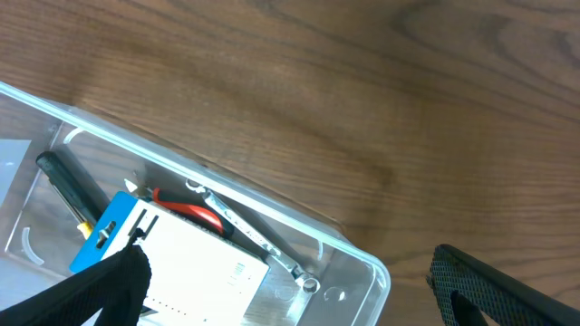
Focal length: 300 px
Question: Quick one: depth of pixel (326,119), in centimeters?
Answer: 29.2 cm

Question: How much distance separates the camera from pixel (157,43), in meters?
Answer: 0.278 m

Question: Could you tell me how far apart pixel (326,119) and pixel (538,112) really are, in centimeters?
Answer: 22.5 cm

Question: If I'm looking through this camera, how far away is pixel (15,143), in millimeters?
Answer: 269 mm

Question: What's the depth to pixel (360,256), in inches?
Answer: 7.8 in

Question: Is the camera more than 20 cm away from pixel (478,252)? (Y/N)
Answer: Y

